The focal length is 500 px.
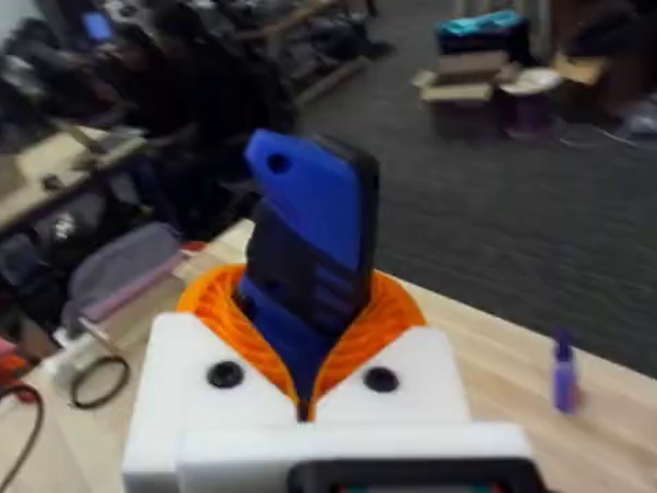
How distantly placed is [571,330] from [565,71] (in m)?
1.725

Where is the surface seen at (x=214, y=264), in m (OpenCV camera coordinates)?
(-0.244, 0.039, 1.048)

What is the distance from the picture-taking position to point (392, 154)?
3.300 meters

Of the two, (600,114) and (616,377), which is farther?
(600,114)

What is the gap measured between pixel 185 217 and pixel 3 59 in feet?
14.711

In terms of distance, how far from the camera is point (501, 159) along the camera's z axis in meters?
2.894

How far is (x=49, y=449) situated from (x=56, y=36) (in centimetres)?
593.1

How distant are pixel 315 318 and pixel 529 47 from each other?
3500mm

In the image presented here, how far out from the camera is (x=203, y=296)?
0.164 metres

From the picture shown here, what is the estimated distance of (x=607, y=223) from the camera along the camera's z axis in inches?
88.24

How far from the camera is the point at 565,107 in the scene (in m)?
2.978

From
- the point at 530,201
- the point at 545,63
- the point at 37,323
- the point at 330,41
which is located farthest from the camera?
the point at 330,41

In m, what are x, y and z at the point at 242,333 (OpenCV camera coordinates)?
(-0.027, 0.027, 0.154)

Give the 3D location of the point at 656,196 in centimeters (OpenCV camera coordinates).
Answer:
(143.3, -22.1, 230.3)

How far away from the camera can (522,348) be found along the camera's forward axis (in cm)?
68.1

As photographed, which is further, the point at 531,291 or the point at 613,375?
the point at 531,291

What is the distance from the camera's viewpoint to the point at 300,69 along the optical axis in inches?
183.79

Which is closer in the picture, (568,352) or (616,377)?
(568,352)

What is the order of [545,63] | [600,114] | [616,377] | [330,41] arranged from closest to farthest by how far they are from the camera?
1. [616,377]
2. [600,114]
3. [545,63]
4. [330,41]

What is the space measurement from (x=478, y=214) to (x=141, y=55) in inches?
73.87

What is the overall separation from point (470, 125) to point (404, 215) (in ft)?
3.139

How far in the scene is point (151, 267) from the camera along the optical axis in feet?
3.122

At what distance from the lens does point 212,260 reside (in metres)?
1.069
